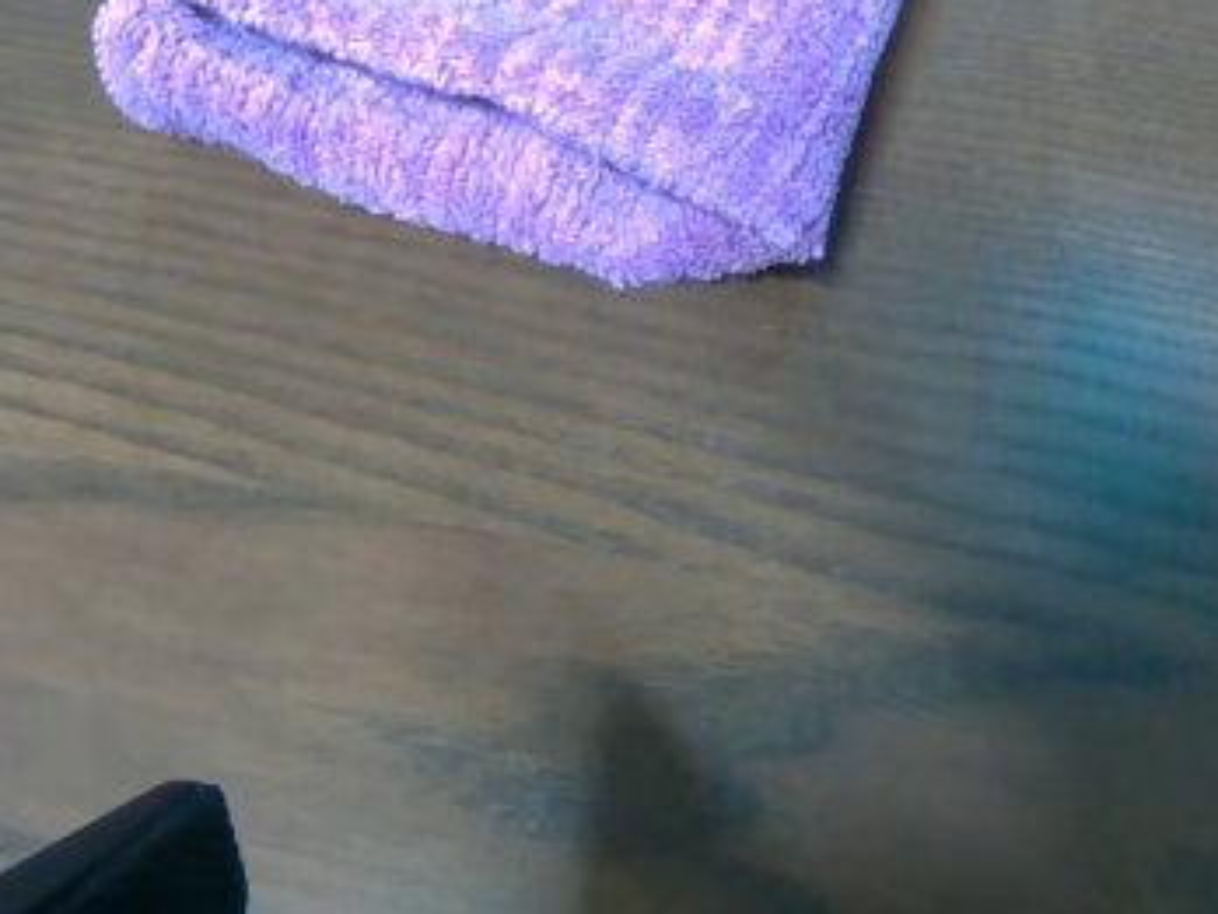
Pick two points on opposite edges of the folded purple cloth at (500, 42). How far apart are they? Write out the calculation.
Real span ≈ 15.3 cm
Endpoints: (96, 42), (887, 42)
Span in pixels = 887 - 96 = 791 px
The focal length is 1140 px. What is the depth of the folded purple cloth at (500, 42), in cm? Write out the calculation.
Depth = focal length × real span / span in pixels = 1140 × 15.3 / 791 = 22.1 cm
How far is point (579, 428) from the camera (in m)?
0.204
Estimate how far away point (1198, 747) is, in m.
0.173
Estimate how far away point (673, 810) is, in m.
0.173
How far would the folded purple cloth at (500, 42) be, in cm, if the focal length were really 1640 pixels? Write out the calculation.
Depth = focal length × real span / span in pixels = 1640 × 15.3 / 791 = 31.7 cm
